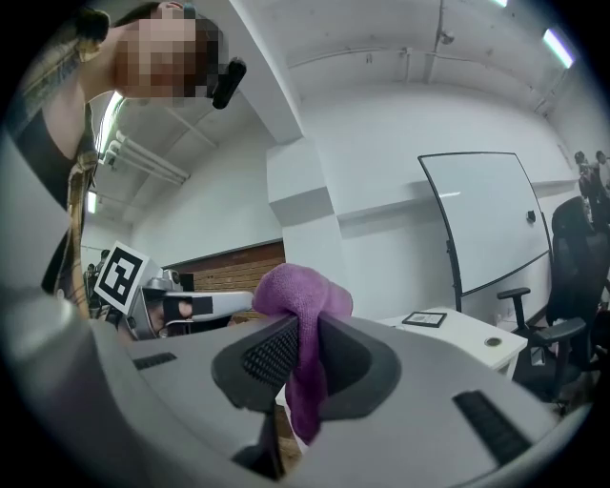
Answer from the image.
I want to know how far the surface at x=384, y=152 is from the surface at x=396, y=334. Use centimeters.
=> ~127.5 cm.
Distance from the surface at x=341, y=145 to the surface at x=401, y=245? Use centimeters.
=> ~92.9 cm.
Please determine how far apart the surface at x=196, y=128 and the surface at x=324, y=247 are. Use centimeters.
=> ~225.3 cm.
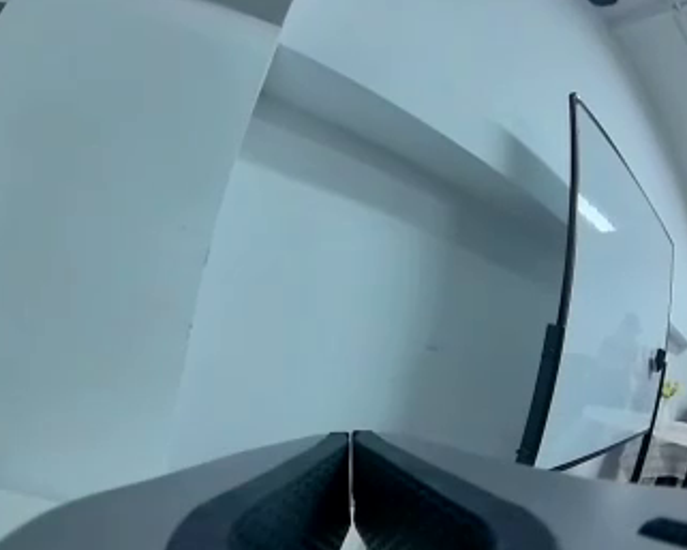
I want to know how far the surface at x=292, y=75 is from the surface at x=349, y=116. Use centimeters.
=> ~14.3 cm.
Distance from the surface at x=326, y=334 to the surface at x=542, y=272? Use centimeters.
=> ~81.6 cm.
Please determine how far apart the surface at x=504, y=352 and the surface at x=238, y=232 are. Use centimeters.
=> ~83.1 cm.
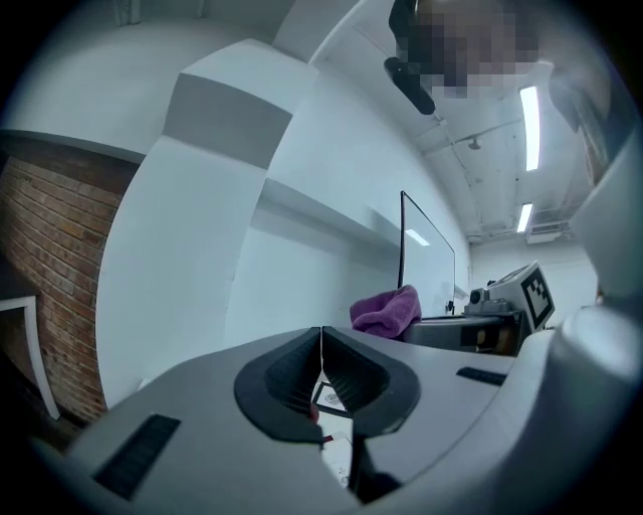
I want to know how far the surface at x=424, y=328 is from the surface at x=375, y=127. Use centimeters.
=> ~147.1 cm.
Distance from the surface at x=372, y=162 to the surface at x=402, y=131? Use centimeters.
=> ~120.8 cm.
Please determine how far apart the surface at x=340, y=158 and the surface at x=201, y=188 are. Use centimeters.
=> ~64.1 cm.
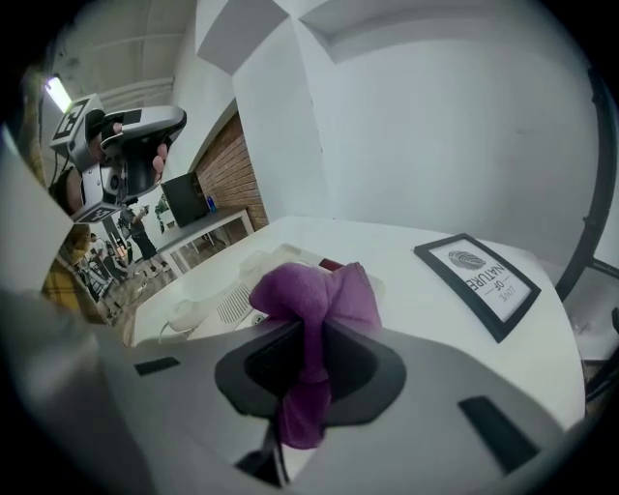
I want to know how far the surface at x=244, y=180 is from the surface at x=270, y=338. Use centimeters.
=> ~126.9 cm.
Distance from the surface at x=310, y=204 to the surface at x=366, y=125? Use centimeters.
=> ~29.5 cm.
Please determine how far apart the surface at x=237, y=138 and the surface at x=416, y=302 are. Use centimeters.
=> ~128.7 cm.
